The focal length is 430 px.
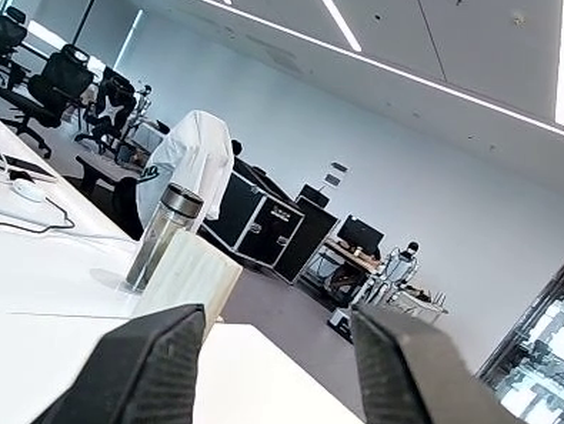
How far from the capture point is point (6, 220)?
27.36 inches

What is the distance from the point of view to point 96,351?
2.66 inches

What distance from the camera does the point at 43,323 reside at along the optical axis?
477mm

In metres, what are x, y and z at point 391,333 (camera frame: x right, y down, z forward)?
(0.019, 0.021, 0.071)

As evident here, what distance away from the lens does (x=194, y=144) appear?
1.968 m

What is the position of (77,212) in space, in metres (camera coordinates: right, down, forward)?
(-0.437, 0.002, 0.931)

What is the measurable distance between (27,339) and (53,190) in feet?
2.036

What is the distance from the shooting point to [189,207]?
2.307 feet

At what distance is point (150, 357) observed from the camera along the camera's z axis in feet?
0.216

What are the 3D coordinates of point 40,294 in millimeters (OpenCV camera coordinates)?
(-308, 105, 536)

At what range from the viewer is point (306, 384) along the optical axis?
0.722m

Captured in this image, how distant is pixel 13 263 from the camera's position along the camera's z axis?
1.882 feet

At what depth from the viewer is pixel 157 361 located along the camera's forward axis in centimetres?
6.7
